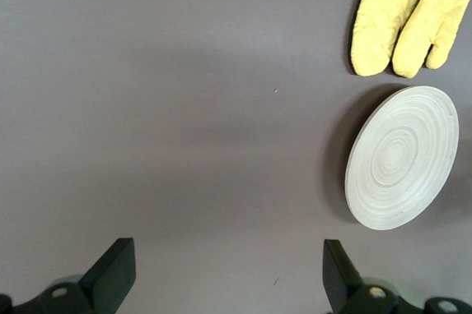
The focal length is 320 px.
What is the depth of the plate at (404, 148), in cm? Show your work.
Physical size ≈ 29.6 cm
Edge pixels: (367, 226), (436, 89)
Size in the image = √((436 − 367)² + (226 − 89)²) = 153 px
Distance from the camera = focal length × physical size / size in the image = 320 × 29.6 / 153 = 61.9 cm
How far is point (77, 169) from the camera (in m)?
0.411
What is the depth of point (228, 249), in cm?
55.1
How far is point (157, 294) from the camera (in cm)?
51.6
